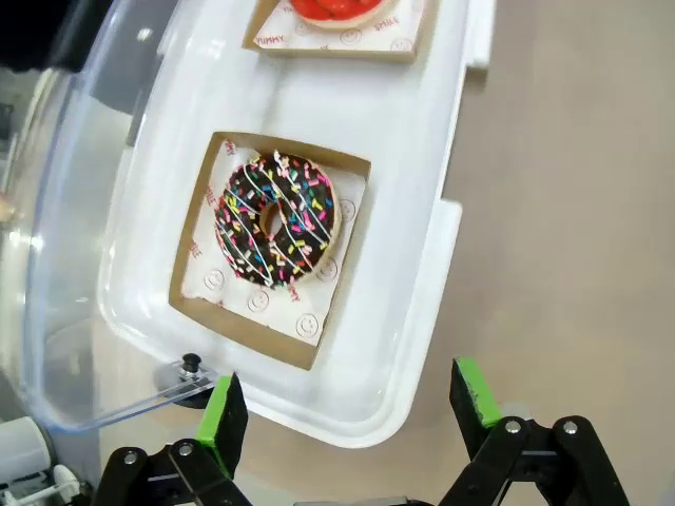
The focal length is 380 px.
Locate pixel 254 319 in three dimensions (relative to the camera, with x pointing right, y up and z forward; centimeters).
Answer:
(-6.3, -4.9, 29.0)

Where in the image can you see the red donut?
(334, 10)

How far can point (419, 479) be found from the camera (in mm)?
256

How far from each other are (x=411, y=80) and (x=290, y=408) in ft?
0.844

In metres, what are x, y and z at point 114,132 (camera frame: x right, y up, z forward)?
(-0.211, 0.119, 0.307)

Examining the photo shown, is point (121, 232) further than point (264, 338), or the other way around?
point (121, 232)

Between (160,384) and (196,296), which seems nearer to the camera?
(160,384)

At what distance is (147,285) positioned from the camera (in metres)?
0.334

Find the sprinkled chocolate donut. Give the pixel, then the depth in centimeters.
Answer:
[276,218], 25.4 centimeters

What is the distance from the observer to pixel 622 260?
0.705ft

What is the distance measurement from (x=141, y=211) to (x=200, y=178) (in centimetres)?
10.1

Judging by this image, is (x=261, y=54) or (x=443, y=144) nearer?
(x=443, y=144)

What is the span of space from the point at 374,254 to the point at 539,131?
150 mm

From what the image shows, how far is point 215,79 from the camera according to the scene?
313 millimetres

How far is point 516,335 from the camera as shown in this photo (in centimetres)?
23.9

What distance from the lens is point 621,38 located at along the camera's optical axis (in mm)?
209

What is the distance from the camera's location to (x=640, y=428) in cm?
20.3

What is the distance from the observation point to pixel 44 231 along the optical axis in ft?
0.419

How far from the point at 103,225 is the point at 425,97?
1.025 ft
